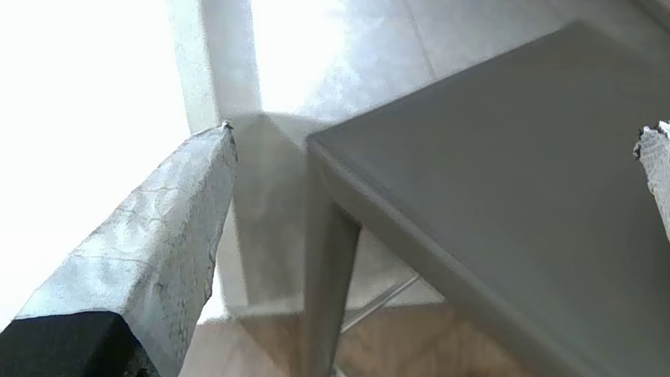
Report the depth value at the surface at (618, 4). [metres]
1.963
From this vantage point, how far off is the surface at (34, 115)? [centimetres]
132.5
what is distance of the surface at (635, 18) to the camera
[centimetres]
187.8
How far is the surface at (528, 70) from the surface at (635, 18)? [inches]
69.4
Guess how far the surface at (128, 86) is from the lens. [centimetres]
142.3
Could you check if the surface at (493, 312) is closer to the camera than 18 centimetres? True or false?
false
